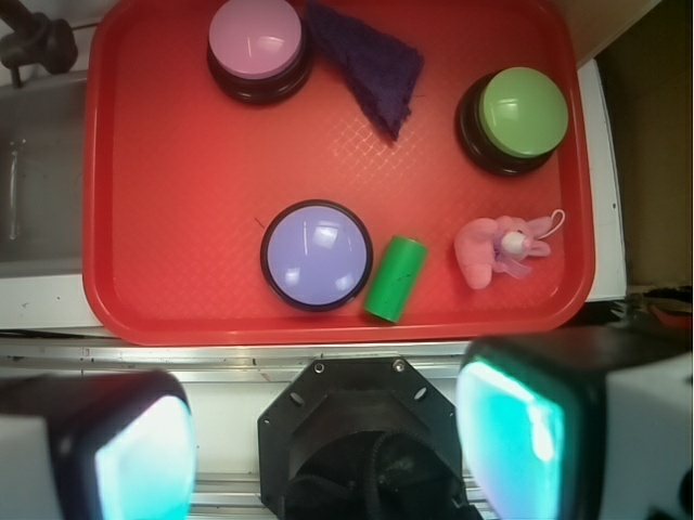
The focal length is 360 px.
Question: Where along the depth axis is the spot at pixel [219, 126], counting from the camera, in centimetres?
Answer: 29.1 cm

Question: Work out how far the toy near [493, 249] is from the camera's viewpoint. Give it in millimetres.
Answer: 268 mm

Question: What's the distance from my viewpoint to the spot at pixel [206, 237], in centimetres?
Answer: 28.8 cm

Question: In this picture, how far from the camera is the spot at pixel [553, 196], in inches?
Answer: 11.7 in

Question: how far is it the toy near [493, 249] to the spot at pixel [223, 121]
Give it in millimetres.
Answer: 238 mm

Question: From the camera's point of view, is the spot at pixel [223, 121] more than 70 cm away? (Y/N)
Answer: N

